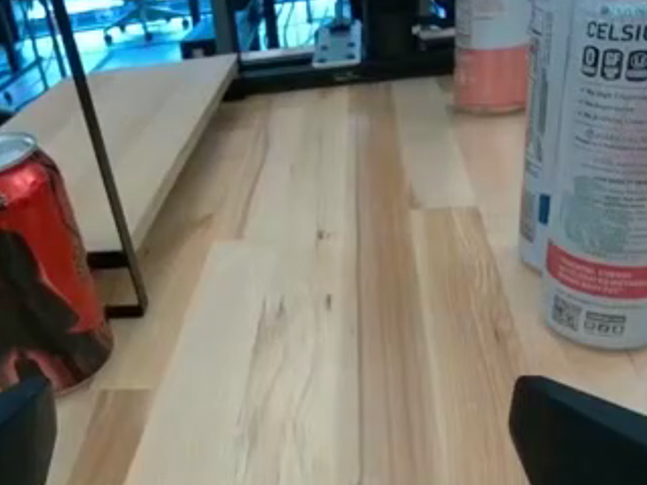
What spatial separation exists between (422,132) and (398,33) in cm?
16.7

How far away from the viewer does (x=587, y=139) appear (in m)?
0.289

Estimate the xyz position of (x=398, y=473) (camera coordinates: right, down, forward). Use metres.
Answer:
(0.031, 0.098, 0.279)

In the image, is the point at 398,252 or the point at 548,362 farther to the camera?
the point at 398,252

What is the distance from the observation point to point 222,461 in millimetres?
292

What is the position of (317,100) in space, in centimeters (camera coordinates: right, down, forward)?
(-0.9, -15.0, 71.9)

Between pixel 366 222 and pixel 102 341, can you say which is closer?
pixel 102 341

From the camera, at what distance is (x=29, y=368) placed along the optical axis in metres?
0.305

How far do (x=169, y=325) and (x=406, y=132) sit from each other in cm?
31.8

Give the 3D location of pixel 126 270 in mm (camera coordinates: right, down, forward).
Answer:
(-121, 17, 391)

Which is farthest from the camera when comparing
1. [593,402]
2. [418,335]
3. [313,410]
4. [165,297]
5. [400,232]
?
[400,232]

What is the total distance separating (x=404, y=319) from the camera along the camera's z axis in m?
0.370

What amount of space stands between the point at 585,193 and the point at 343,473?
157mm

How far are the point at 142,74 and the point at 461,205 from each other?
0.418 m

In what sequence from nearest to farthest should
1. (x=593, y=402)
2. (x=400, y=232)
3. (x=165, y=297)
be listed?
(x=593, y=402) → (x=165, y=297) → (x=400, y=232)

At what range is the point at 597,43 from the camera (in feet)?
0.888

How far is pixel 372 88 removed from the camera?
73.3cm

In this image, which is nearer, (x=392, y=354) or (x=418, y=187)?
(x=392, y=354)

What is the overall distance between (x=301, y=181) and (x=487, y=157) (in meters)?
0.147

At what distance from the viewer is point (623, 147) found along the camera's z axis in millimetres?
281

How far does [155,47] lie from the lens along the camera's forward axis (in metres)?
3.385

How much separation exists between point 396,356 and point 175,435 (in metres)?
0.120

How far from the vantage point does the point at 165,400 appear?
1.063ft
